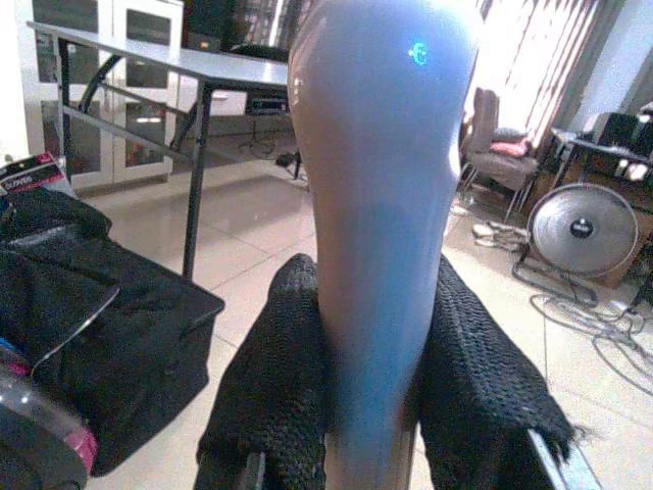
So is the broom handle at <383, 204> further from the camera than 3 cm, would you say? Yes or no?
yes

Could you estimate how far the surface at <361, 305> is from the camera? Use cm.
~6.4 cm

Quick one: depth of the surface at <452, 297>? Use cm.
~7.5 cm

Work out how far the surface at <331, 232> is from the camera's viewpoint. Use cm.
~6.4 cm

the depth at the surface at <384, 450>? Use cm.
~7.7 cm

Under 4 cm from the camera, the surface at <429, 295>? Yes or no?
no

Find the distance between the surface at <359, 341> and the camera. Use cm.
~6.5 cm

